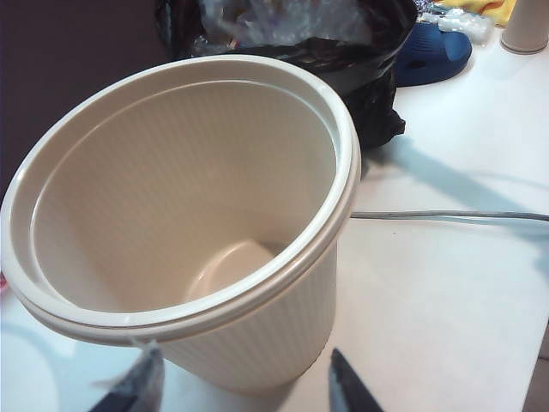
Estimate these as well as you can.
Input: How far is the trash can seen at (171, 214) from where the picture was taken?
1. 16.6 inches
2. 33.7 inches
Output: 1
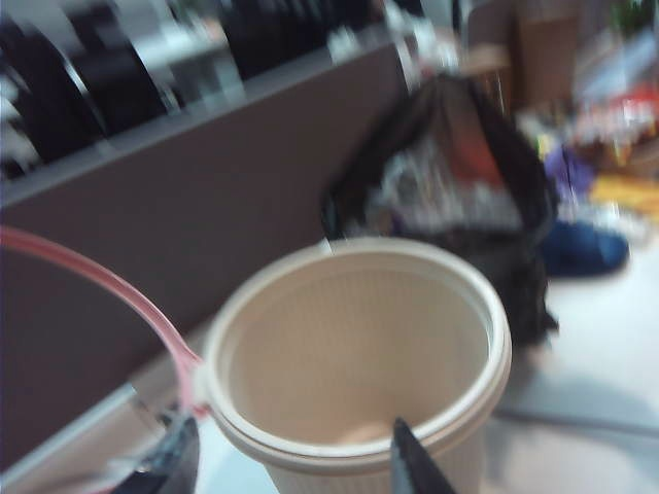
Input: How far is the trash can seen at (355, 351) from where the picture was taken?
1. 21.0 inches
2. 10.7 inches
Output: 1
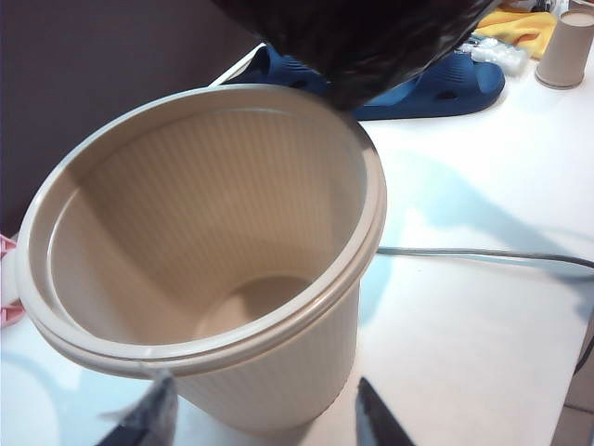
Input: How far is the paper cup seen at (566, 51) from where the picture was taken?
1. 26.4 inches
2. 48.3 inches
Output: 1
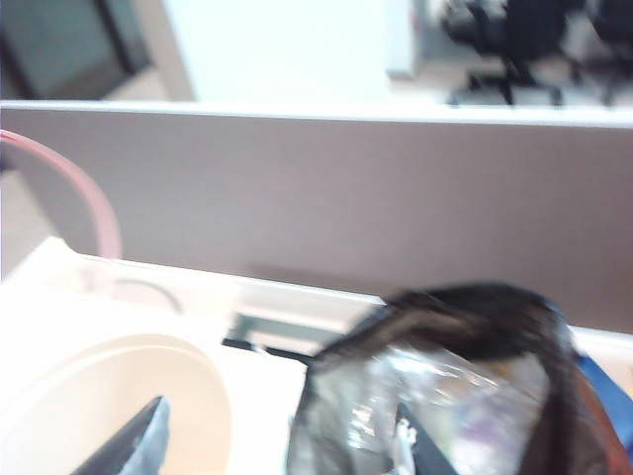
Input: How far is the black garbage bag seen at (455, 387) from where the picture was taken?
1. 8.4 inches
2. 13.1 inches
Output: 2
